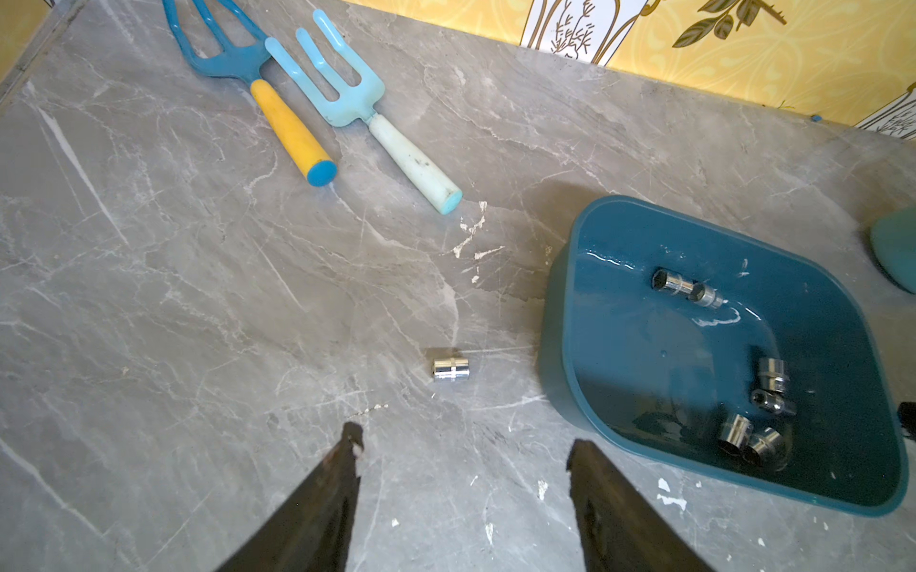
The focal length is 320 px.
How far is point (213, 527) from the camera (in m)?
0.179
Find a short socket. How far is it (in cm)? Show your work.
Pixel: (736, 425)
Opposite edges: (725, 451), (742, 416)
Apparent size = √((742 − 725)² + (451 − 416)²) = 39 px
Real size ≈ 2.9 cm
Depth = focal length × real size / apparent size = 320 × 2.9 / 39 = 23.8 cm
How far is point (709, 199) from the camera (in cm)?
35.0
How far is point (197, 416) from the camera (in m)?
0.195
